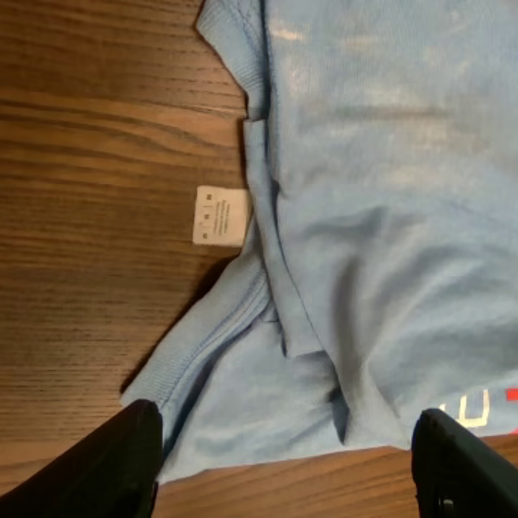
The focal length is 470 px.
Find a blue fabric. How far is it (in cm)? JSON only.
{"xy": [495, 163], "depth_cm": 22.8}
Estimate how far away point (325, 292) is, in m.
0.23
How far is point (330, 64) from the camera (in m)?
0.19
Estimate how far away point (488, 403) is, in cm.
28.4
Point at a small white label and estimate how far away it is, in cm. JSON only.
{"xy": [223, 203], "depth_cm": 20.3}
